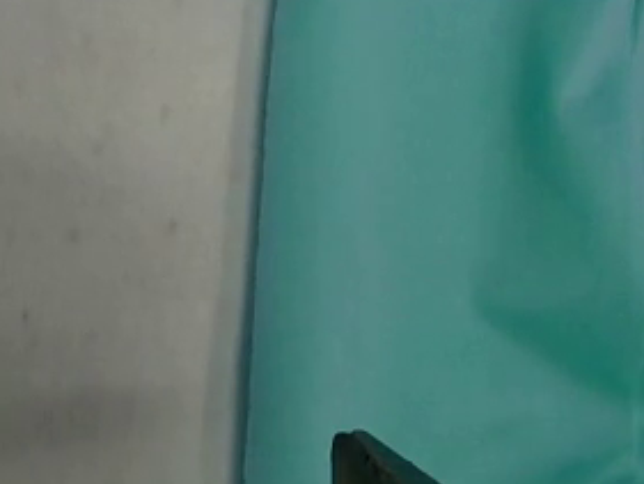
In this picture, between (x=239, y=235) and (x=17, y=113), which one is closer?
(x=17, y=113)

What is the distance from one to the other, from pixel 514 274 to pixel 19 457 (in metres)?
0.145

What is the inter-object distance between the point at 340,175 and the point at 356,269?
0.024 meters

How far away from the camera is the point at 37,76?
0.177 m

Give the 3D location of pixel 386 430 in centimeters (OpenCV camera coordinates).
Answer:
(1.6, 4.9, 23.8)

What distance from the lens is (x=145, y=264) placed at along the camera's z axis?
7.79 inches

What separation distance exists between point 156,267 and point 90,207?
0.021 metres

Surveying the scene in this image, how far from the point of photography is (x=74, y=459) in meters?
0.192

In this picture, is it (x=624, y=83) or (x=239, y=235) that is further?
(x=624, y=83)

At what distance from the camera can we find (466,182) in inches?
9.84

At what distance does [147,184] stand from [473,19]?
0.099m

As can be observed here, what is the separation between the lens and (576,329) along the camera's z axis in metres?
0.263

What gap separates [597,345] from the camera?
26.4 centimetres

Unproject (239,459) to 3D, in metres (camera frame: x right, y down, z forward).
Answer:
(-0.020, 0.054, 0.221)

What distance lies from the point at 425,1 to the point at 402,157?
3.7 cm

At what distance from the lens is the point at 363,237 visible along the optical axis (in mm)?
228

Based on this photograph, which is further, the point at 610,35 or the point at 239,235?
the point at 610,35

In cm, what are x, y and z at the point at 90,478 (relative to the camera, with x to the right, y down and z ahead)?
(-5.2, 5.3, 19.5)

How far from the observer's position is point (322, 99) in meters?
0.215

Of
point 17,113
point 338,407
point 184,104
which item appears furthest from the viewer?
point 338,407

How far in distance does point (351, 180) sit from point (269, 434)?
0.064 metres

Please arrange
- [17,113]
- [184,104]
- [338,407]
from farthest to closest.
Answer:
[338,407] > [184,104] > [17,113]

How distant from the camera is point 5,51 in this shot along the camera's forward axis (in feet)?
0.564
